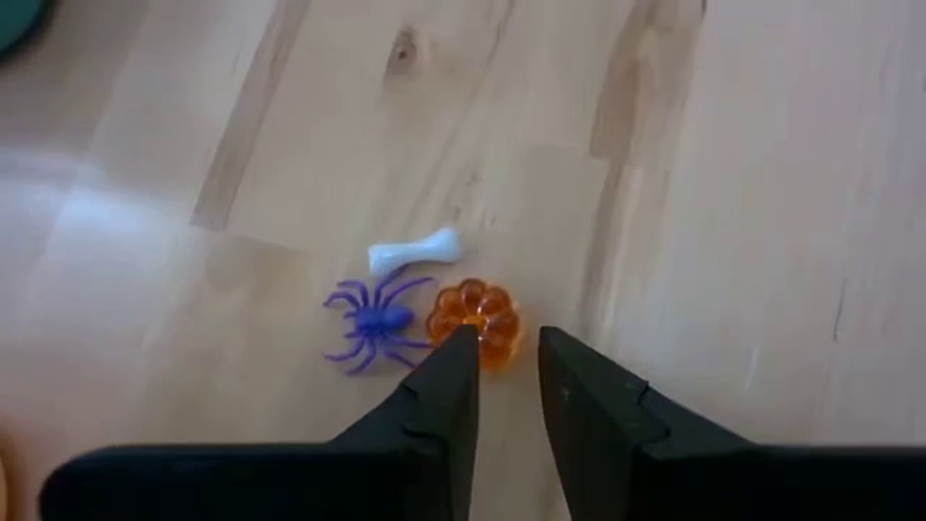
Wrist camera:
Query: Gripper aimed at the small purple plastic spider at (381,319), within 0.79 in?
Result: No
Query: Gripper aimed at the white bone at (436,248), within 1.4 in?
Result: Yes
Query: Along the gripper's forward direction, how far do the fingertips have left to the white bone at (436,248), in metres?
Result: 0.025 m
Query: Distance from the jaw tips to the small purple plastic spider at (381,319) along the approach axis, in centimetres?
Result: 1.7 cm
